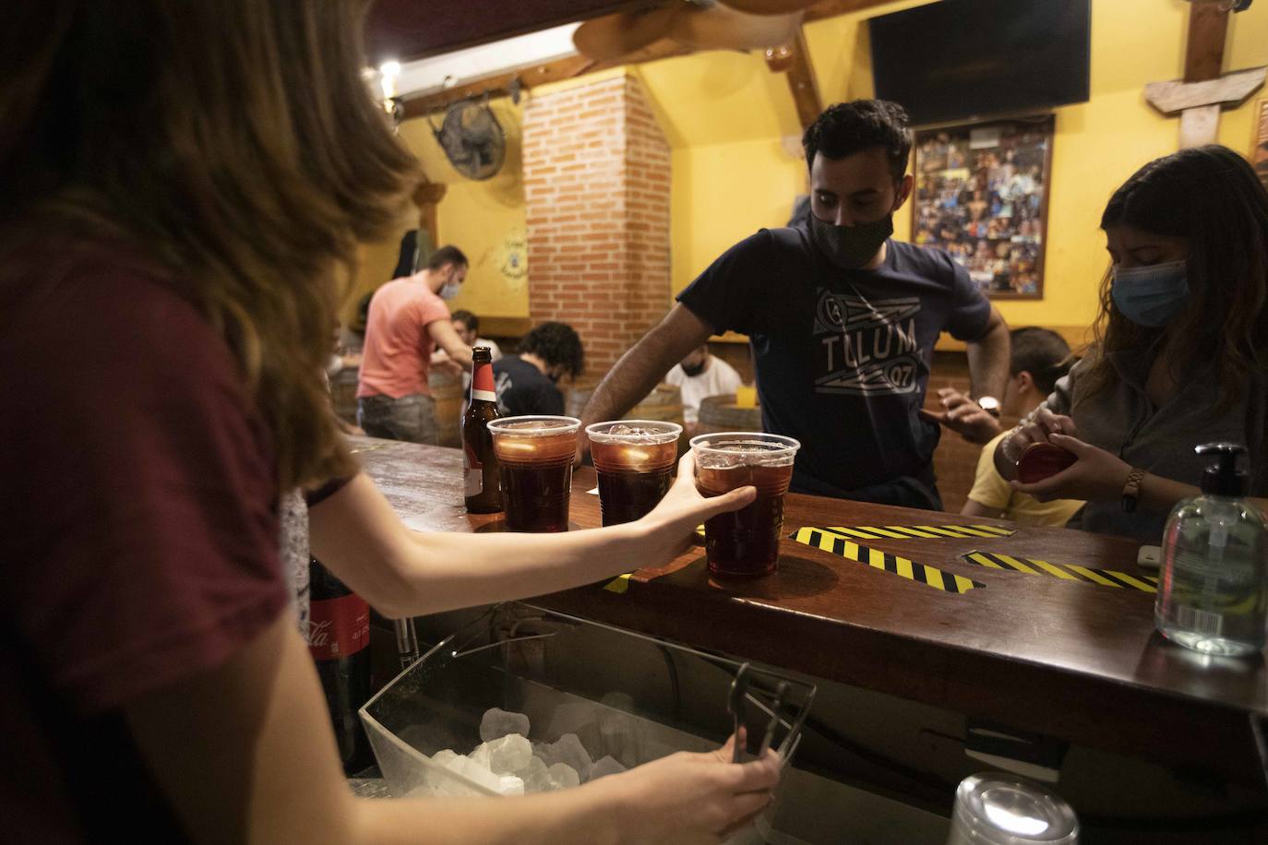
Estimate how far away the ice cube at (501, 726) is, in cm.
107.5
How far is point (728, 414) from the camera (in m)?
3.896
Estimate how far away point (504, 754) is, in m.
1.013
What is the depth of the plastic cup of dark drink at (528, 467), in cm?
126.8
